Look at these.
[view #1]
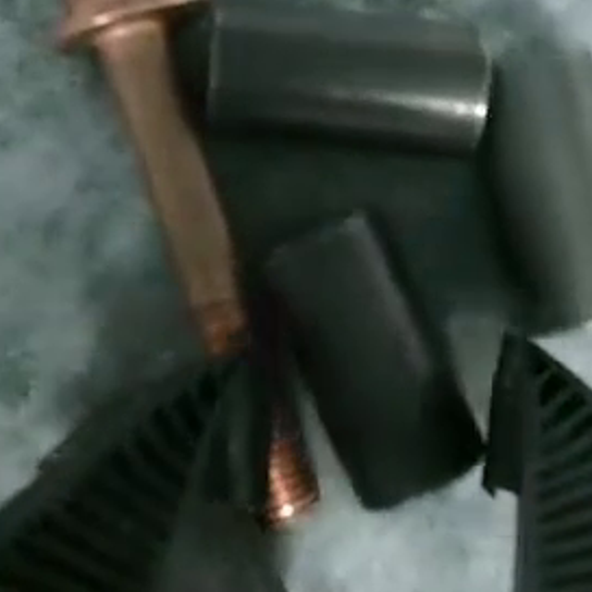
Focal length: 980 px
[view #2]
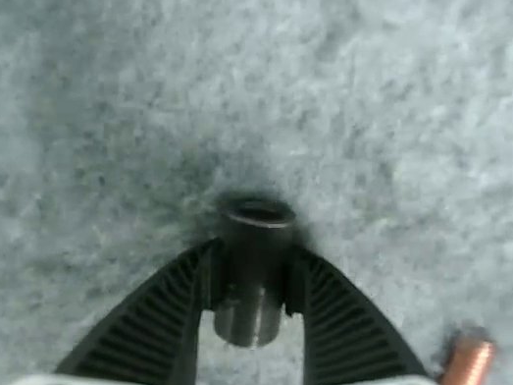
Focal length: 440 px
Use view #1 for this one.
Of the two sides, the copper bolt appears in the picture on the left.
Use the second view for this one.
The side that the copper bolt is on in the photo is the right.
